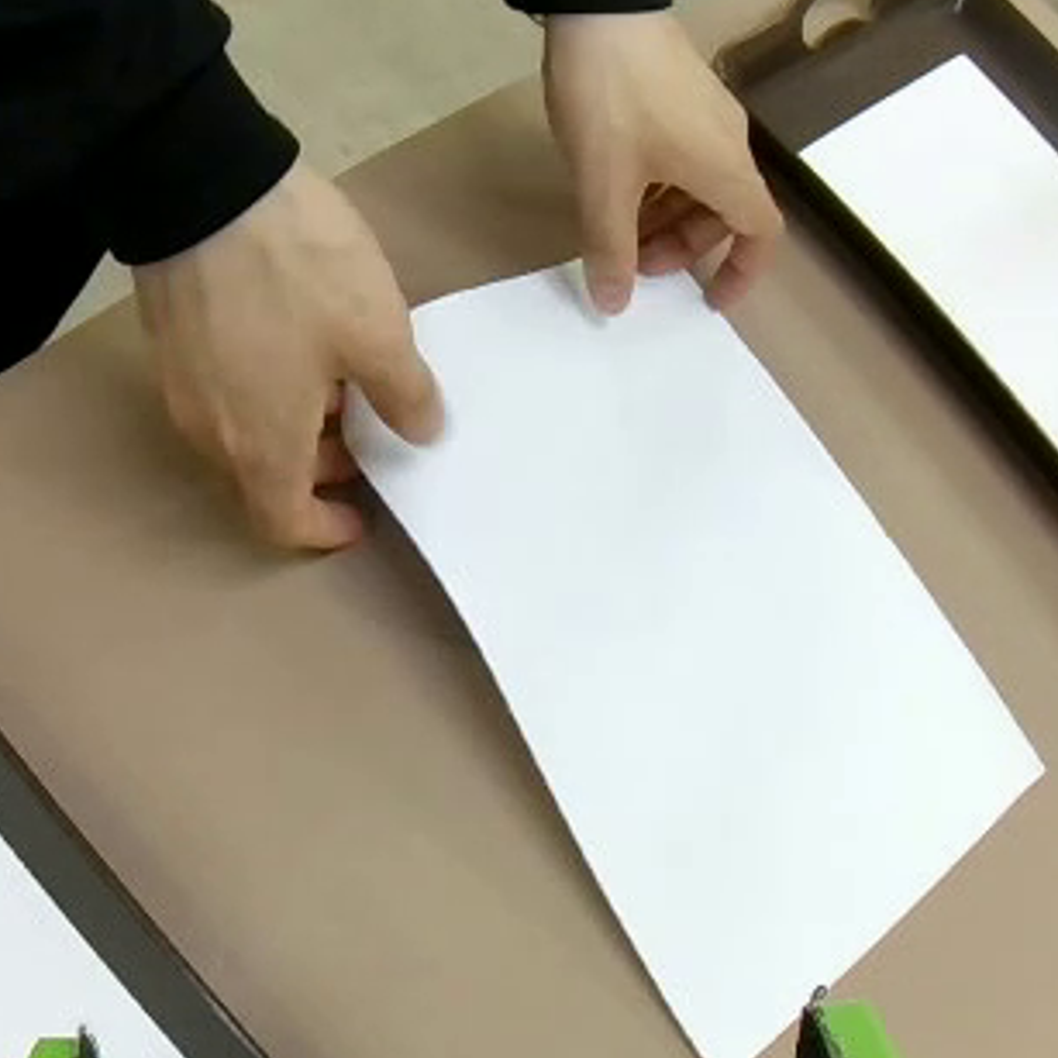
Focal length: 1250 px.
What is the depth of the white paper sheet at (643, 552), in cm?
50.0
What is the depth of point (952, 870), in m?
0.469
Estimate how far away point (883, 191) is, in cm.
57.0
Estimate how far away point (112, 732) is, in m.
0.405
